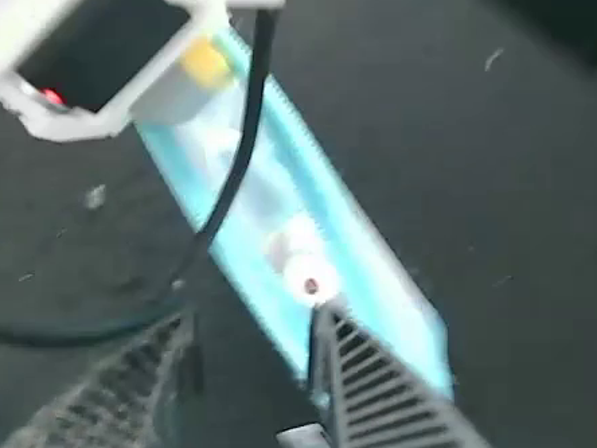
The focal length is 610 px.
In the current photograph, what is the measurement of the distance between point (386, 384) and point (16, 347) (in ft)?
0.795

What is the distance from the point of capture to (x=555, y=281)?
14.83 inches

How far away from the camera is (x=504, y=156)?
1.384ft

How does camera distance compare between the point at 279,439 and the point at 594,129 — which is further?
the point at 594,129

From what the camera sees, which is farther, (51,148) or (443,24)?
(443,24)

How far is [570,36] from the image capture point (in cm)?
73.4

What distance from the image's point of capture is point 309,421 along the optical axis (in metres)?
0.299

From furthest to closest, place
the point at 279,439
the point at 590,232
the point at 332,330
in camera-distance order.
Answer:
the point at 590,232 → the point at 279,439 → the point at 332,330

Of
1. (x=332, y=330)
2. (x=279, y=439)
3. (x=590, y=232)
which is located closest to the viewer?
(x=332, y=330)

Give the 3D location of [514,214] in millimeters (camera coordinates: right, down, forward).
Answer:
(134, -6, 397)

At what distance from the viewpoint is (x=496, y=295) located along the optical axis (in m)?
0.363

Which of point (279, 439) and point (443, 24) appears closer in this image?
point (279, 439)

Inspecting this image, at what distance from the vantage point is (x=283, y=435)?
29.4 centimetres

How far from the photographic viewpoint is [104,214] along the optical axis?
333mm

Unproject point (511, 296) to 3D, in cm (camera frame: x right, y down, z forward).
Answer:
(12.2, 4.2, 36.5)

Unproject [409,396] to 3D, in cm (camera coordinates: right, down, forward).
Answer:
(1.7, 2.7, 9.8)

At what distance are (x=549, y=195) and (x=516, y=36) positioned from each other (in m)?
0.148

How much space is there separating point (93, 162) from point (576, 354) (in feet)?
0.963

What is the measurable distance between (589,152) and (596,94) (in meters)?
0.059

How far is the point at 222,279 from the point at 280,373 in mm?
59

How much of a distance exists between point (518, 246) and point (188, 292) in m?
0.202

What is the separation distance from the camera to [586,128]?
1.478ft

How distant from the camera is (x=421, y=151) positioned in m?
0.410
